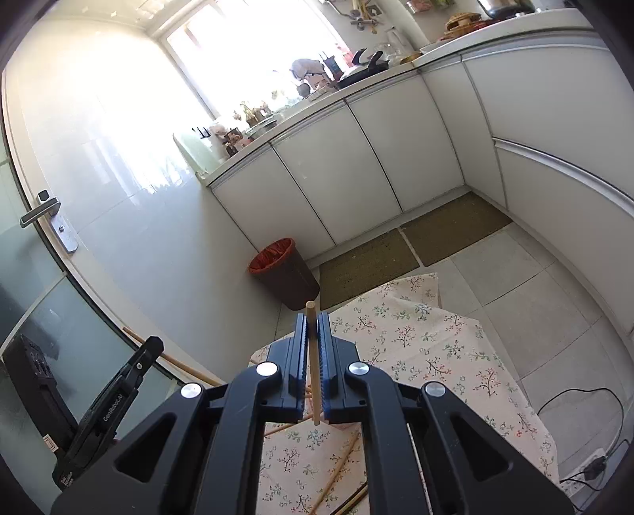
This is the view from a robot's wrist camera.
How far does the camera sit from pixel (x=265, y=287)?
roughly 50.3 inches

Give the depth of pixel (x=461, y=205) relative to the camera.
roughly 43.5 inches

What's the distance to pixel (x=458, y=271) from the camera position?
roughly 32.8 inches

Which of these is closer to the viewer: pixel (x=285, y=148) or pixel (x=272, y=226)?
pixel (x=285, y=148)

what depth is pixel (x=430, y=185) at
roughly 44.1 inches

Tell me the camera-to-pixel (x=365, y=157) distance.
roughly 41.8 inches

